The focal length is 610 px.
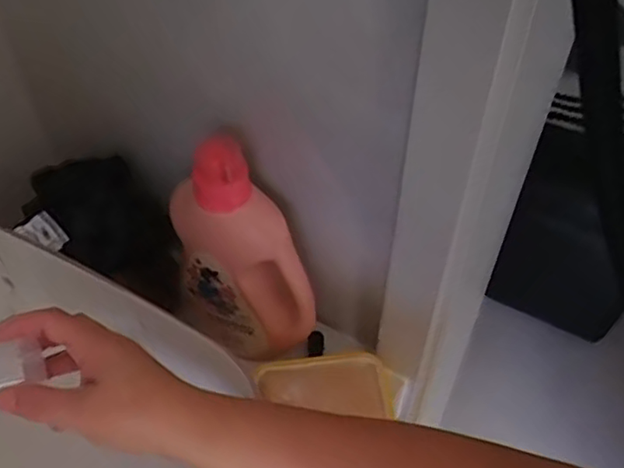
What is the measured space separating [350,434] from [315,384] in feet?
0.591

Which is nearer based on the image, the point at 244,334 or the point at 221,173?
the point at 221,173

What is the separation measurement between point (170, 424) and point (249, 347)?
0.228 meters

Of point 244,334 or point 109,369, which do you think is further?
point 244,334

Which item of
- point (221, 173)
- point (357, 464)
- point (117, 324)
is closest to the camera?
point (357, 464)

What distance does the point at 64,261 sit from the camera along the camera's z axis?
0.537 meters

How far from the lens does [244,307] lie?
567mm

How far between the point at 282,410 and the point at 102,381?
11.3 cm

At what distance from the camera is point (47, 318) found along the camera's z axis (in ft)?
1.312

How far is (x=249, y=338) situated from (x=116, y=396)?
22.7 centimetres

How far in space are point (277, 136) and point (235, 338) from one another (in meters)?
0.206

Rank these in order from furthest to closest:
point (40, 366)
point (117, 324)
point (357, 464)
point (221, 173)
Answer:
1. point (117, 324)
2. point (221, 173)
3. point (40, 366)
4. point (357, 464)

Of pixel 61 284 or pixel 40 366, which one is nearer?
pixel 40 366

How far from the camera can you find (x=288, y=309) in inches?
22.31

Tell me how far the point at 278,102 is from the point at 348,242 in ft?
0.484

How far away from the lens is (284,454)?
37.9cm

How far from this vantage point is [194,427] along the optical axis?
38.3 cm

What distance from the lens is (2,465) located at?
1.671 ft

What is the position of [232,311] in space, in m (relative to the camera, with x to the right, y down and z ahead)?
(-0.074, 0.073, 0.579)

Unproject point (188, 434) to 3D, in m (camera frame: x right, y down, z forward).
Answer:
(-0.076, 0.123, 0.381)

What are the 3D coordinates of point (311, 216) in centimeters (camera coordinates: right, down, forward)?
(-0.1, -1.6, 57.5)

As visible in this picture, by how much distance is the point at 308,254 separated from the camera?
1.989ft
